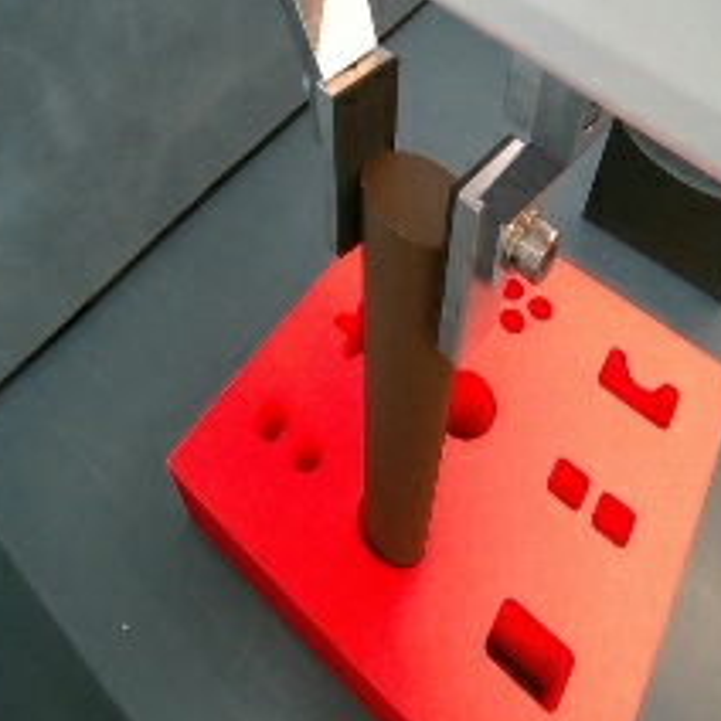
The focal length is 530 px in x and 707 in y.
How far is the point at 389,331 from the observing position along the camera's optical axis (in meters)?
0.16

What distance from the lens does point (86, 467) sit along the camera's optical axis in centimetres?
32.6

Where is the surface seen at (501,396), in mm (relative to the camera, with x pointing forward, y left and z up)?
(291, -78, -15)

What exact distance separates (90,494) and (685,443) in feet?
1.11

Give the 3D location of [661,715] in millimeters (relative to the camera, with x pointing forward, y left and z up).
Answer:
(260, -153, -136)

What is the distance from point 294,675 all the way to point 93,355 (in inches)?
8.44

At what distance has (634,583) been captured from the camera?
0.24 m

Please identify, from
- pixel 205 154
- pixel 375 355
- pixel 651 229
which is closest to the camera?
pixel 375 355

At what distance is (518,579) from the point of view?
244mm

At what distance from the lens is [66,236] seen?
1.213 feet

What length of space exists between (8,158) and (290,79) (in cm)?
22.7

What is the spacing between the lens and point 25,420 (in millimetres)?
341

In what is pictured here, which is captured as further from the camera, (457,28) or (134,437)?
(457,28)

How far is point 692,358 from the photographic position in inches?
11.94

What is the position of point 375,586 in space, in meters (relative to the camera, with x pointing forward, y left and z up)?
(0.243, -0.007, -0.078)

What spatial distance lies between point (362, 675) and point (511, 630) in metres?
0.08

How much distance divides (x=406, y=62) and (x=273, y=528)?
0.40 meters

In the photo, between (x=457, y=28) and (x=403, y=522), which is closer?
(x=403, y=522)

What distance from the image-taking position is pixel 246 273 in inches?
15.74

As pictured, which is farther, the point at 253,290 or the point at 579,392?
the point at 253,290

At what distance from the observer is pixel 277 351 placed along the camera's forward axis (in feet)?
1.00

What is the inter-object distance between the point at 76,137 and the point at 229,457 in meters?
0.22

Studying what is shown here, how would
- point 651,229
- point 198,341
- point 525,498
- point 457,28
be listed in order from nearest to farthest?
point 525,498 < point 198,341 < point 651,229 < point 457,28
